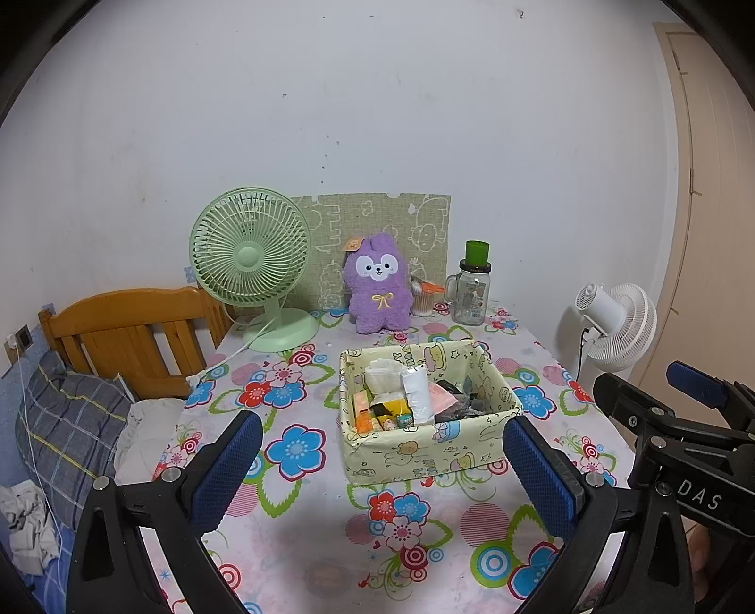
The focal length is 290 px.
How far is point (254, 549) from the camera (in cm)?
22.2
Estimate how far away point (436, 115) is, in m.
0.528
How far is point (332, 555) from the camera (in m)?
0.227
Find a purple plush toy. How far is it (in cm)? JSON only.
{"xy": [376, 269], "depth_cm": 60.3}
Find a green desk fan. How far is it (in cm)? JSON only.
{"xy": [250, 242], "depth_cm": 40.9}
